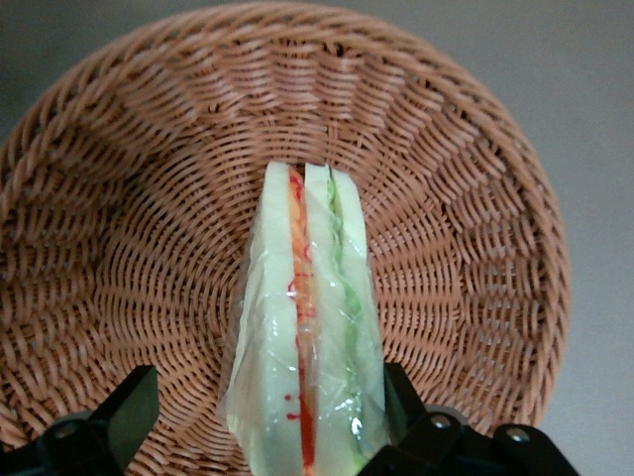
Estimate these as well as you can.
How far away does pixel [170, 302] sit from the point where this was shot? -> Approx. 21.9cm
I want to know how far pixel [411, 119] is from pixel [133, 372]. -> Approx. 17.2cm
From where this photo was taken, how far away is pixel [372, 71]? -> Approx. 18.7cm
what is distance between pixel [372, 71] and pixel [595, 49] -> Approx. 15.8cm
